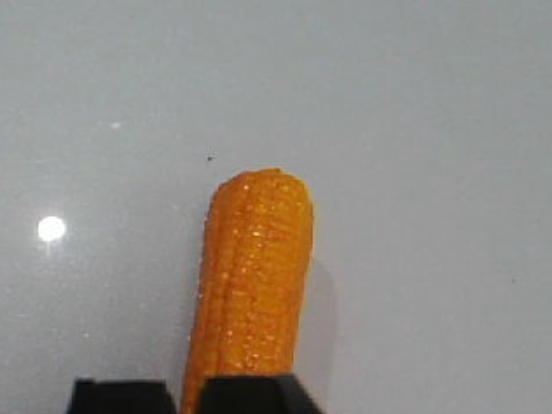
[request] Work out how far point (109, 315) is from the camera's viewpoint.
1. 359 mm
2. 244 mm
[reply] 1
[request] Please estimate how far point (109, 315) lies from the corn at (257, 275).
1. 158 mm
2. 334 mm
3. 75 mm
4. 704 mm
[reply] 3
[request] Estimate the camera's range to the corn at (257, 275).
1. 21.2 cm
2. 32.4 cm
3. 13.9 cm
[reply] 2
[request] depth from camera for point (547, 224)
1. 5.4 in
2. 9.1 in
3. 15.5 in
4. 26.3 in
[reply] 3
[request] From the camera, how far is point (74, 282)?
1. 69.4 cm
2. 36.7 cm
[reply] 2
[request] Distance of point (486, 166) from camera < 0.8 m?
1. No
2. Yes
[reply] 2
